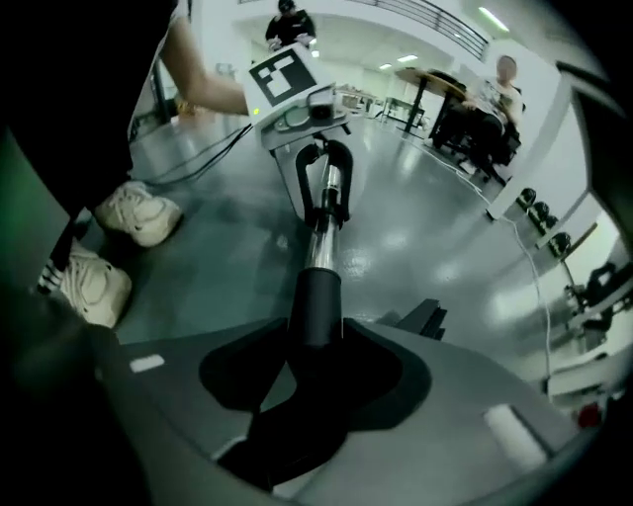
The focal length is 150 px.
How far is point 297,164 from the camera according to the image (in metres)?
0.156

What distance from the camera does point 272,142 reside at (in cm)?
13.7

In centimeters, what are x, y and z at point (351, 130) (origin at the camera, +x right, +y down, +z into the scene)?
(3.8, -12.9, 13.7)

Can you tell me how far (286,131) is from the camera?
0.437ft

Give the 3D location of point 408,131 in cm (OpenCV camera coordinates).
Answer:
(116.4, -148.1, 142.8)

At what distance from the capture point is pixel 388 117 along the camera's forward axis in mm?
2931

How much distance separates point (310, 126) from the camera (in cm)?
13.0

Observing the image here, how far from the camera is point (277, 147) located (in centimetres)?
14.1

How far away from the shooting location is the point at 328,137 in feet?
0.465

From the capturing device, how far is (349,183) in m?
0.162

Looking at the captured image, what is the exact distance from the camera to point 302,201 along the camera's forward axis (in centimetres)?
17.0
